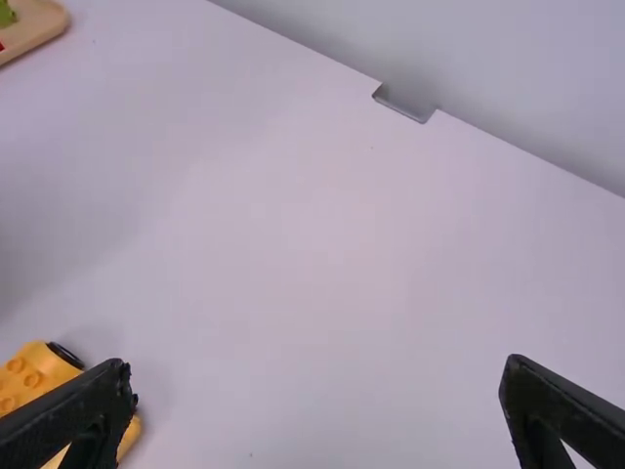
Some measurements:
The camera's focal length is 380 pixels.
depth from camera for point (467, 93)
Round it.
Estimated at 40cm.
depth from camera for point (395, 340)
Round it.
Estimated at 28cm.
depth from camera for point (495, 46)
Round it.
Estimated at 35cm.
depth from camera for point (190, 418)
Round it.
Estimated at 25cm.
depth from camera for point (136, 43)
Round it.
Estimated at 43cm.
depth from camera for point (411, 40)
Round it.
Estimated at 39cm.
